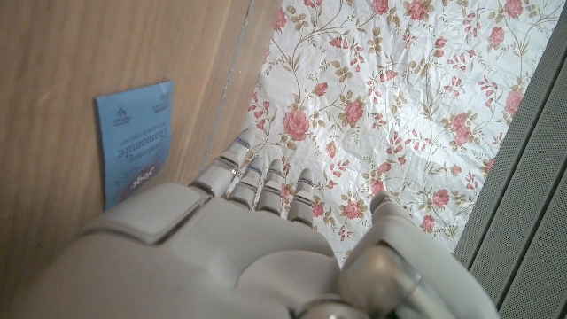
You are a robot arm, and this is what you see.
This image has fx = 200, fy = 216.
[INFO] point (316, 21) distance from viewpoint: 54.7 cm.
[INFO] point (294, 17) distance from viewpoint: 53.9 cm.
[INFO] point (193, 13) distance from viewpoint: 15.5 cm.
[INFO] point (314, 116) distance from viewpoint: 58.1 cm.
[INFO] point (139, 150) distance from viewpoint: 13.8 cm.
